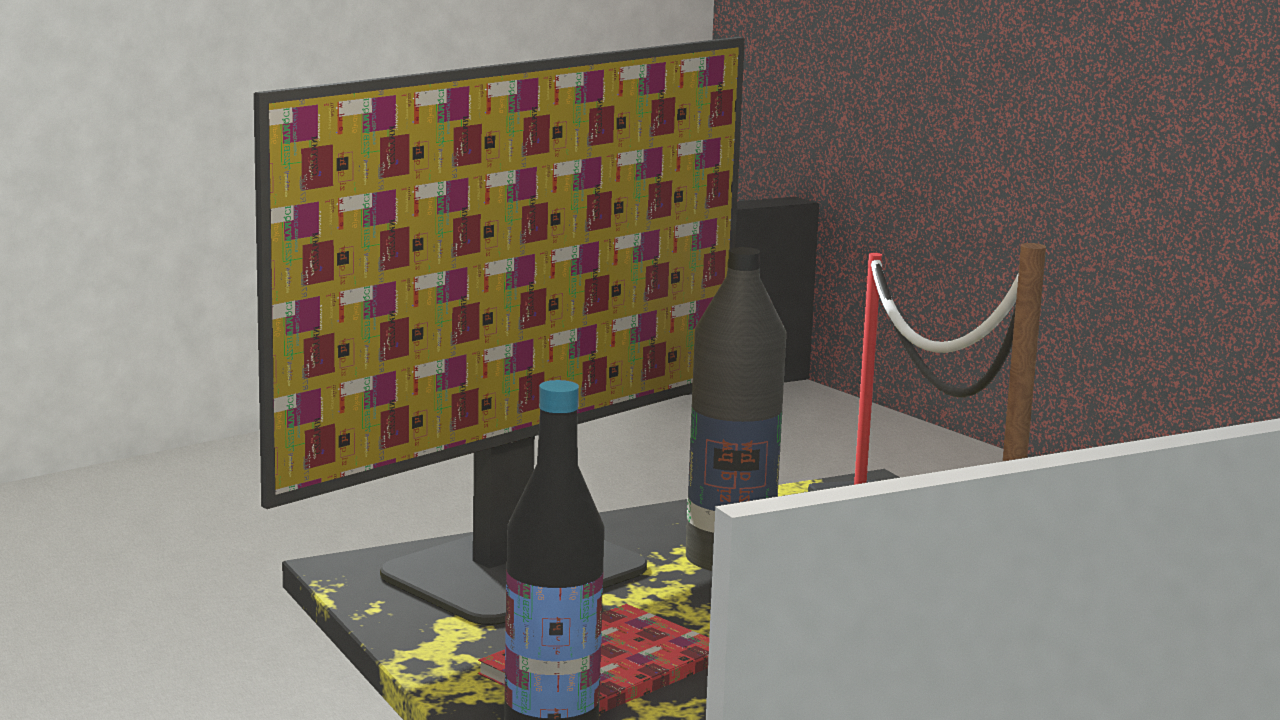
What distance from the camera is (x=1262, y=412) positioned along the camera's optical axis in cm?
426.9

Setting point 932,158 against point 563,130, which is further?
point 932,158

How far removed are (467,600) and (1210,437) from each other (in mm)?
789

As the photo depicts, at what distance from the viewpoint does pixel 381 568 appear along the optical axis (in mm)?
2058

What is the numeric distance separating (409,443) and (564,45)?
3214 millimetres

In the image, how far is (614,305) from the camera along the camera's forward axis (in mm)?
2090

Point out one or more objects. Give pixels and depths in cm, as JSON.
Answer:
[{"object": "bottle", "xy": [734, 402], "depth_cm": 205.0}]

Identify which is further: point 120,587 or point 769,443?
point 120,587

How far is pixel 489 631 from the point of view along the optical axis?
194.9 centimetres

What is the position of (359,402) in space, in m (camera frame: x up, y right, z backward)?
(-0.037, -0.245, -1.890)

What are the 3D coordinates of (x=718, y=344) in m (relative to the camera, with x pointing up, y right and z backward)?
(0.015, 0.074, -2.040)

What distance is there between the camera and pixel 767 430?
81.43 inches

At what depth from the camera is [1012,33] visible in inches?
181.30

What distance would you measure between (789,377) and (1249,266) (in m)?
1.322

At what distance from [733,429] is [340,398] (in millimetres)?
395

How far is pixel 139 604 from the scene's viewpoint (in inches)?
151.04

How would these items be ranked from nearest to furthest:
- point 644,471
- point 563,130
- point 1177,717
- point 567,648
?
1. point 1177,717
2. point 567,648
3. point 563,130
4. point 644,471

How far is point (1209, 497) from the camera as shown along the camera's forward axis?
1.443 meters
